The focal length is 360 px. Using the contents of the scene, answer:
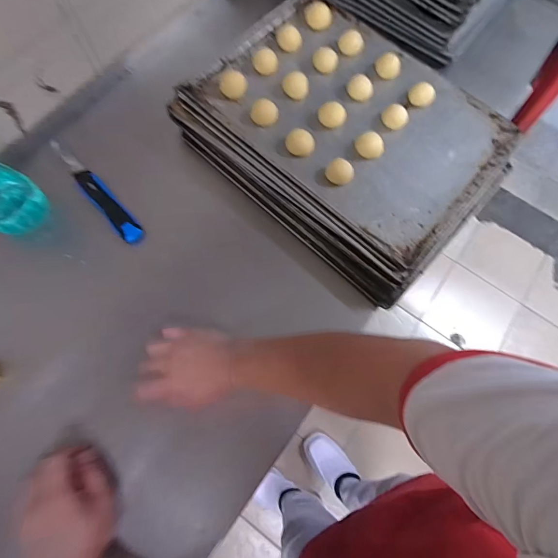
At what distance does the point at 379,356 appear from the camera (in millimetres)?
322

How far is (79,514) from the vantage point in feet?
1.410

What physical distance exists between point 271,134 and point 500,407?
1.628 feet

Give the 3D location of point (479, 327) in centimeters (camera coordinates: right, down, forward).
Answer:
(81.2, 19.5, 143.4)

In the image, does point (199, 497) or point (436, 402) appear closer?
point (436, 402)

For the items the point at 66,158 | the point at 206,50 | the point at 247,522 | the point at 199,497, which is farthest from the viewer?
the point at 247,522

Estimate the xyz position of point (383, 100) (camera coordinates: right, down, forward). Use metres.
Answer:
(0.179, -0.304, 0.594)

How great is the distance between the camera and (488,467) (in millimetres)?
194

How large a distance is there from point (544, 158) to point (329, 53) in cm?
163.2

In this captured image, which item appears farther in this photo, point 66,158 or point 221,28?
point 221,28

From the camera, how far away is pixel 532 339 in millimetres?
1359

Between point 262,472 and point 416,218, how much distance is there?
40.9cm

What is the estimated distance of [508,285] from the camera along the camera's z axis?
1.437m

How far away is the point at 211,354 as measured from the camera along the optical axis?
1.538 feet

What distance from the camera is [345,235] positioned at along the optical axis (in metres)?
0.522

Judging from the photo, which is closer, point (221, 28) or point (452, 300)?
point (221, 28)

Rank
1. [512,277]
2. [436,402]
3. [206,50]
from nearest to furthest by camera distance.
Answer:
[436,402] < [206,50] < [512,277]

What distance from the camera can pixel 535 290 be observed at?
4.659 ft

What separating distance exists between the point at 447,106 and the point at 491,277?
3.527 ft

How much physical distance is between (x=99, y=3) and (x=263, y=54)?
10.26 inches

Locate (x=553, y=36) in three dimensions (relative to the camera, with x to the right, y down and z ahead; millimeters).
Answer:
(604, -532, 749)

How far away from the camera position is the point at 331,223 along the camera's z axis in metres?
0.527

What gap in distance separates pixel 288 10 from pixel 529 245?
4.428 feet
